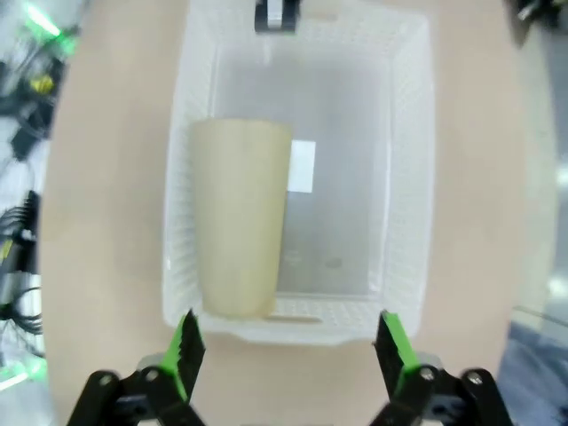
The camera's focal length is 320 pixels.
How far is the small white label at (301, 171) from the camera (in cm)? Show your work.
True span ≈ 5.2 cm
Edges: (300, 191), (304, 140)
Span in the image = √((304 − 300)² + (191 − 140)²) = 51 px
Depth = focal length × true span / span in the image = 320 × 5.2 / 51 = 32.6 cm
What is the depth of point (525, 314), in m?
1.195
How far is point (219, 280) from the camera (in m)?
0.246
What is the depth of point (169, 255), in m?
0.246
